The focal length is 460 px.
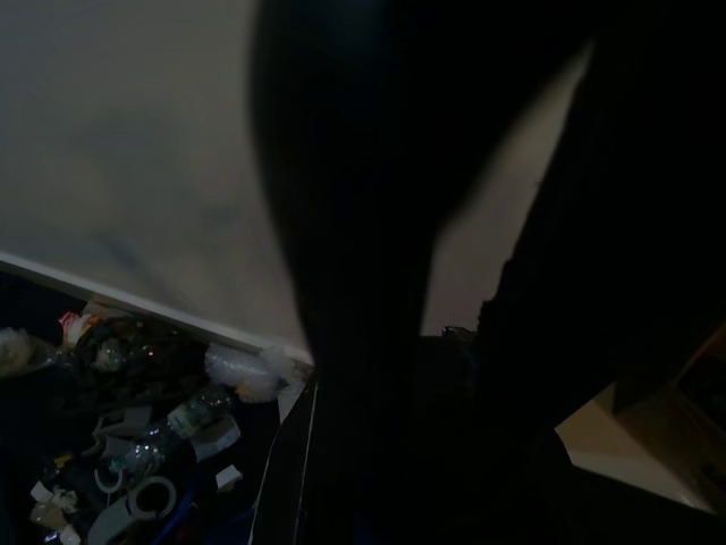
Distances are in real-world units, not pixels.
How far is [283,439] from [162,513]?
0.387 meters

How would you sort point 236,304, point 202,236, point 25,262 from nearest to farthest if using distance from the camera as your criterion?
point 202,236 → point 236,304 → point 25,262

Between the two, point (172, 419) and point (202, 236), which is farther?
point (172, 419)

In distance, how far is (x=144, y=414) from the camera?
41.6cm

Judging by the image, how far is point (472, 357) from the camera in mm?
80

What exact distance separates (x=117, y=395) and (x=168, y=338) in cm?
6.5

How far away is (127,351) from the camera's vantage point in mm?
437

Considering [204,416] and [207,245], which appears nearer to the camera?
[207,245]

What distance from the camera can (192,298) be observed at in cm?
39.4

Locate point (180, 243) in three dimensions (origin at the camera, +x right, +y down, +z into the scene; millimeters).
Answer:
(-123, -15, 313)

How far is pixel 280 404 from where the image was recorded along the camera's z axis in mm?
406

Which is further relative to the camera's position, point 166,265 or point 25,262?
point 25,262

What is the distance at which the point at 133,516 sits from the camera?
37.2 cm

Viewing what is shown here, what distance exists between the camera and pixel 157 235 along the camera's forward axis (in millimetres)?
315

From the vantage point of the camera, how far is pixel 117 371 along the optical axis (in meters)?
0.430

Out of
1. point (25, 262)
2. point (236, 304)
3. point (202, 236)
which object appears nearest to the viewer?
point (202, 236)

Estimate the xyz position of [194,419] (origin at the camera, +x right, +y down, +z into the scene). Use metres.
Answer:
(-0.145, 0.132, 0.400)

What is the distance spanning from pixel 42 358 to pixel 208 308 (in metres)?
0.211

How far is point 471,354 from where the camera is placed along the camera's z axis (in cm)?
8.0

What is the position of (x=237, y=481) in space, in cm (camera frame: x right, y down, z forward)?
(-10.6, 18.3, 39.4)

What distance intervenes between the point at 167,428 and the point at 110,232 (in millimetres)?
180

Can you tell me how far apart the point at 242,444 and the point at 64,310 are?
0.817 feet
